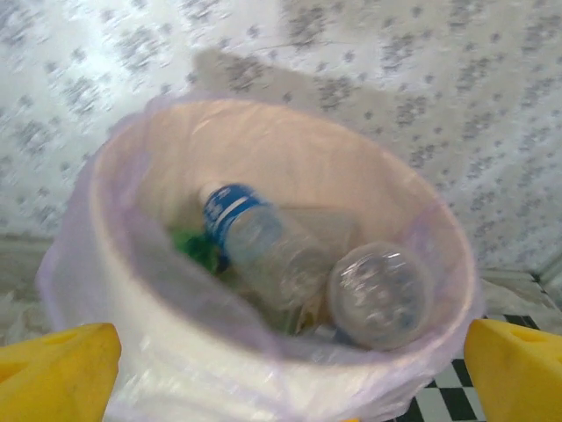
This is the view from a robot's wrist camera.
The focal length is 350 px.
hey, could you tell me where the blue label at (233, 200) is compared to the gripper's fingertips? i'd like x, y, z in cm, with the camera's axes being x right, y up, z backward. (-4.8, 4.5, -21.7)
